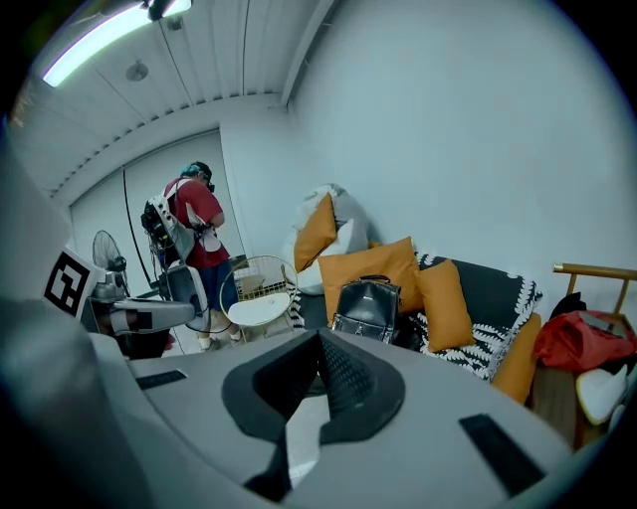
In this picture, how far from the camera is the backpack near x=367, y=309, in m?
0.555
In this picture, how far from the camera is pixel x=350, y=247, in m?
0.791
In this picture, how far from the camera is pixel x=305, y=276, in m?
1.035
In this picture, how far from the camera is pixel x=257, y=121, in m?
1.572
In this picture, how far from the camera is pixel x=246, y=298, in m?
1.133
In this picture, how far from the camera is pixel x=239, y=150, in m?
1.605
